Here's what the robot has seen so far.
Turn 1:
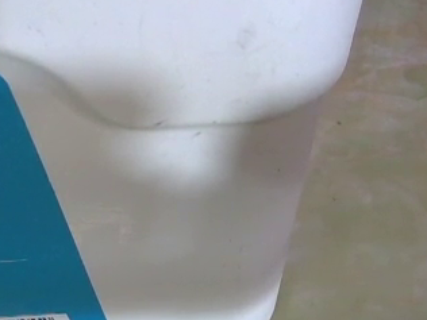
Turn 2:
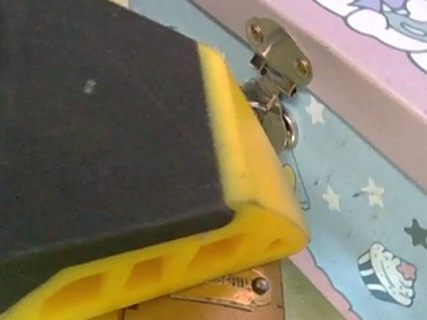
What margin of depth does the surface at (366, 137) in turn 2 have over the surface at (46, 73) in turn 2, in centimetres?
4.8 cm
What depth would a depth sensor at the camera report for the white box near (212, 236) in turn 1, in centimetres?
11.3 cm
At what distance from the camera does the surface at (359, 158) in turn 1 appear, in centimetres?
23.2 cm
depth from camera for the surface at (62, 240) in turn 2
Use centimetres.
5.9 cm
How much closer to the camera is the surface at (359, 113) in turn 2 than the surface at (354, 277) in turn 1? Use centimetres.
6.9 cm
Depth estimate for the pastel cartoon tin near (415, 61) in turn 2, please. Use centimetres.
11.6 cm
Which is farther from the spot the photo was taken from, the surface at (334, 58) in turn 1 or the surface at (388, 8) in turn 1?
the surface at (388, 8) in turn 1
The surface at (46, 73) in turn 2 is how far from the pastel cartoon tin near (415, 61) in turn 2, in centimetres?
8.0 cm
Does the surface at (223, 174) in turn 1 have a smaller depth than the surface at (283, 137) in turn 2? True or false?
true
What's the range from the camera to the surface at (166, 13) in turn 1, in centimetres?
7.2 cm
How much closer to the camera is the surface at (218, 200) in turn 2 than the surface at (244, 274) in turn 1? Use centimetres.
5.6 cm
